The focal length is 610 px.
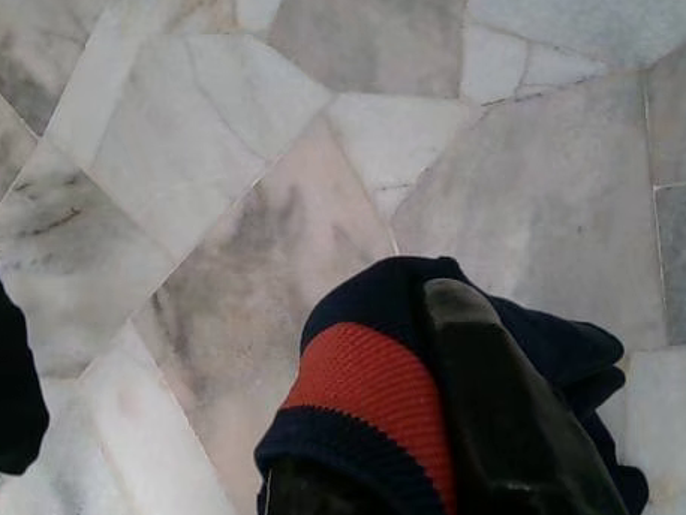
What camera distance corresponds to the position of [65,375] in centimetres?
82.4

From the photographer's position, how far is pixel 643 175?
0.686m

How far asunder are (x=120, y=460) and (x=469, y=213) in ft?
1.762

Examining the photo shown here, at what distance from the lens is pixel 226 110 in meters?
0.874

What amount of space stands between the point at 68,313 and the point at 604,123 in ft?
2.439

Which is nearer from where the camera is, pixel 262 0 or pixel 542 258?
pixel 542 258

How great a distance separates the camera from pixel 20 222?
927mm

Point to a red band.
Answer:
[357, 372]

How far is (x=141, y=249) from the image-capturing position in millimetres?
847

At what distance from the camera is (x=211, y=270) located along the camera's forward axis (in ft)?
2.635

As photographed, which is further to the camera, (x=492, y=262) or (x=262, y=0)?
(x=262, y=0)

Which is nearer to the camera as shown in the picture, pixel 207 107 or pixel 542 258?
pixel 542 258

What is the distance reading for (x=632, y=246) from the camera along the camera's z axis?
2.184 ft

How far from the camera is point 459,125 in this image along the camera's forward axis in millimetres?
764

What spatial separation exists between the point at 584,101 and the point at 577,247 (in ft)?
0.591

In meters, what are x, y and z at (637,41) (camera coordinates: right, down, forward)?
(0.343, -0.251, 0.738)

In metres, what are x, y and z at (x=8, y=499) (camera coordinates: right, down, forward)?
(-0.460, 0.332, 0.794)

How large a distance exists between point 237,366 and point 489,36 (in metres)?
0.522
